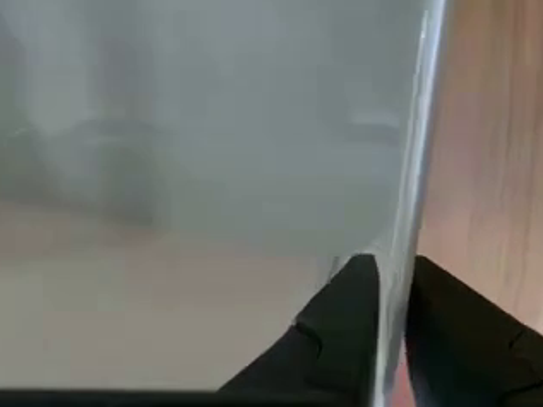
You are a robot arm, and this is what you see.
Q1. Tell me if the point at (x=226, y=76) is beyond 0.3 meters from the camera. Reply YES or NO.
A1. NO

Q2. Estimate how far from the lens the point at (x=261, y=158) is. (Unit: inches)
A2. 6.9 inches

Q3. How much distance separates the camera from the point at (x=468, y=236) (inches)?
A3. 8.2 inches

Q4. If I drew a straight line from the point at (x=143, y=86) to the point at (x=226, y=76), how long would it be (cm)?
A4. 2.8 centimeters

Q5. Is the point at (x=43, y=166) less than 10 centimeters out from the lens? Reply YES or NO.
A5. NO

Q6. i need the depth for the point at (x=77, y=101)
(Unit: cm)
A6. 18.6 centimeters

